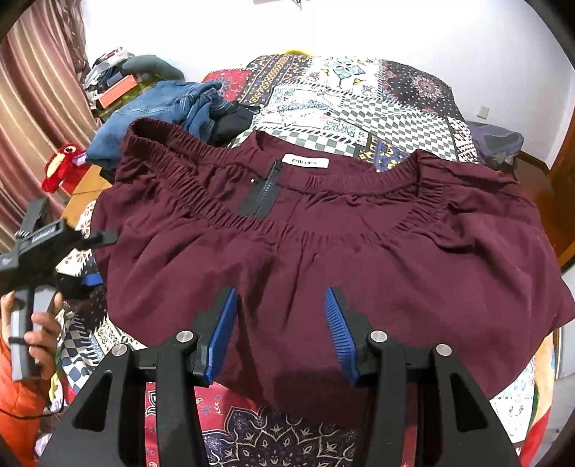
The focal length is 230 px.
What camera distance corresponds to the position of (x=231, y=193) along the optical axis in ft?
0.806

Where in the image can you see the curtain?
(36, 86)

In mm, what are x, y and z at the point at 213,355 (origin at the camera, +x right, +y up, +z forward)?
(-24, -40, 64)

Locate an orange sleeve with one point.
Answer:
(14,399)

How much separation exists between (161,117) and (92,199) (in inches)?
20.88

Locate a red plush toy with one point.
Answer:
(61, 167)

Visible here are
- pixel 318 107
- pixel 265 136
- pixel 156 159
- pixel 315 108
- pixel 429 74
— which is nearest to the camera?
pixel 156 159

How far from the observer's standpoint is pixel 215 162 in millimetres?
256

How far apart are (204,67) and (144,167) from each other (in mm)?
1504

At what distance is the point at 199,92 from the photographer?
0.321 m

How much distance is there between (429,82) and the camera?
44.3 cm

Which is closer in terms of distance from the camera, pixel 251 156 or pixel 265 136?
pixel 251 156

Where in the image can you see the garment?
(323, 252)

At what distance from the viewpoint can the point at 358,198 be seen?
0.765 ft

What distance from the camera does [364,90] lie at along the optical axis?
0.454 m

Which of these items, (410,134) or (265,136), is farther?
(410,134)

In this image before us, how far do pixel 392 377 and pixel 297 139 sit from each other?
0.327 meters

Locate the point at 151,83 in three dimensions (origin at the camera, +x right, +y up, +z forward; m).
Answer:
(-0.952, 1.076, 1.128)

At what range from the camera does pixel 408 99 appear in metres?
0.431

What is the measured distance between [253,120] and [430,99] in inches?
18.29

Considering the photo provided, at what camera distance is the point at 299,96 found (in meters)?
0.460
